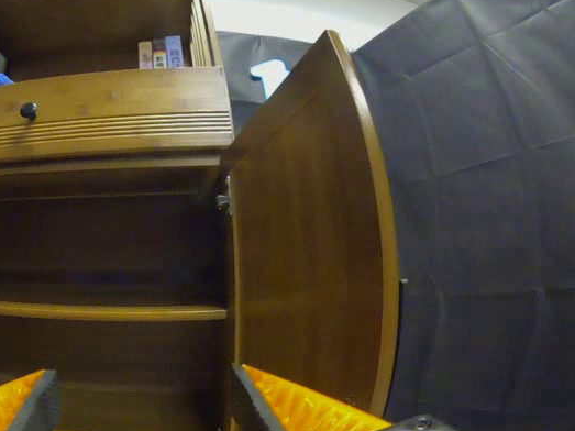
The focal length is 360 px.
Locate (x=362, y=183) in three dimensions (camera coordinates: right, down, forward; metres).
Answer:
(0.044, -0.020, 0.200)

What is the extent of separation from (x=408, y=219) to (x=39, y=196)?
1.052m

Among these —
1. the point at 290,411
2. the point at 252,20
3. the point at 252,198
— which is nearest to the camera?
the point at 290,411

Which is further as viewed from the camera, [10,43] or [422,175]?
[422,175]

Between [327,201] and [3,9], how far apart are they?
2.934 ft

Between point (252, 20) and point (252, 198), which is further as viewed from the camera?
point (252, 20)

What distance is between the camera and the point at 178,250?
0.735m

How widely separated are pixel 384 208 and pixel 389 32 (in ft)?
4.238

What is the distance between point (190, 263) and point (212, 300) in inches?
9.90

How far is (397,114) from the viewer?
3.850 feet

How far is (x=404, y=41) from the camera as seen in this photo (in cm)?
109.9

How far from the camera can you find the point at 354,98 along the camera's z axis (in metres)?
0.199

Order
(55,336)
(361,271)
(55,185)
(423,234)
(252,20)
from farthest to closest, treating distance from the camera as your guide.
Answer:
(252,20) → (423,234) → (55,336) → (55,185) → (361,271)

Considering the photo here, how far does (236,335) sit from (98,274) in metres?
0.422

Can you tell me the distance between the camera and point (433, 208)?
103.1cm

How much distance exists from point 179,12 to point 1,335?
1000 millimetres

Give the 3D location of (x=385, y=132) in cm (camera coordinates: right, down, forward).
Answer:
(37.7, -32.3, 122.7)

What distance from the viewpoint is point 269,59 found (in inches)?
49.52

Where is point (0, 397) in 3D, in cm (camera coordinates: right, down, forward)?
(-9.4, 8.0, 8.0)

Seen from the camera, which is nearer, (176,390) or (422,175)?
(176,390)

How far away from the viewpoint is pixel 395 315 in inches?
7.18

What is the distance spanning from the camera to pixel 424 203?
3.493 ft

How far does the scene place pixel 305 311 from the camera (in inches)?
10.26
